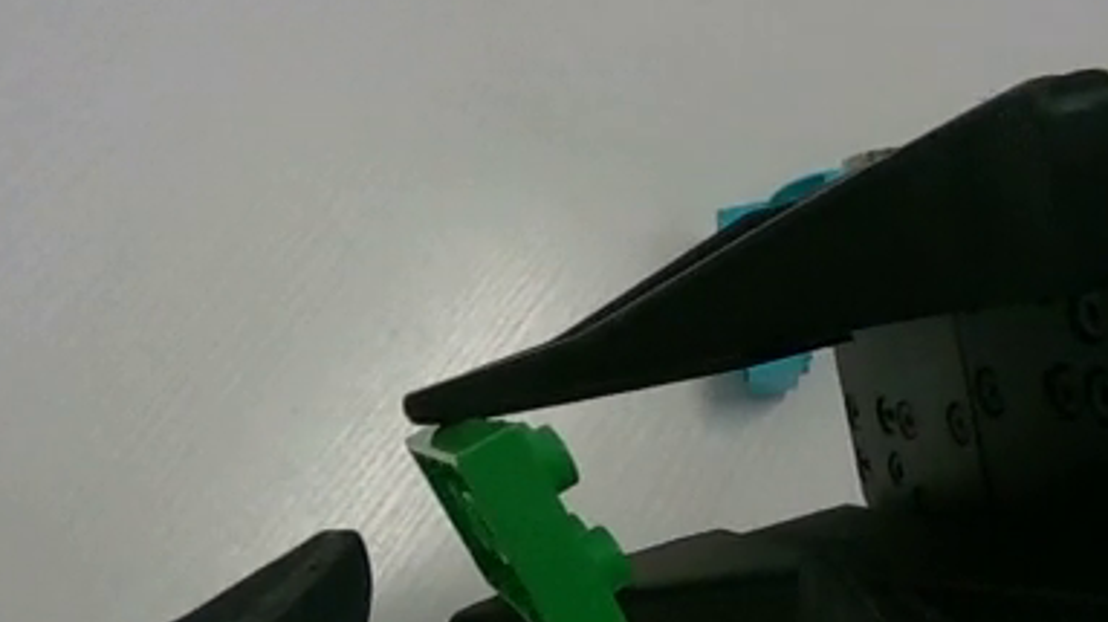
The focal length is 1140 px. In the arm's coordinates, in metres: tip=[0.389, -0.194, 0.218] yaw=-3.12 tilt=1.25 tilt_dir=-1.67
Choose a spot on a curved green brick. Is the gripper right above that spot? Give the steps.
Curved green brick: pixel (501, 475)
Where the gripper would land: (576, 557)
Gap right in the picture ≈ -0.011 m
Gap up in the picture ≈ 0.009 m
Picture right, in the arm's axes = (cos(yaw), sin(yaw)) = (cos(-3.12), sin(-3.12)) = (-1.000, -0.022)
Picture up, in the arm's axes = (-sin(yaw), cos(yaw)) = (0.022, -1.000)
Move = gap right * picture right + gap up * picture up = -0.011 * (-1.000, -0.022) + 0.009 * (0.022, -1.000) = (0.011, -0.009) m
Target = tip + move = (0.389, -0.194) + (0.011, -0.009) = (0.400, -0.203) m
Distance to move = sqrt(0.011^2 + (-0.009)^2) = 0.014 m
Lined up (within 0.02 m)? 0.014 < 0.02, so yes
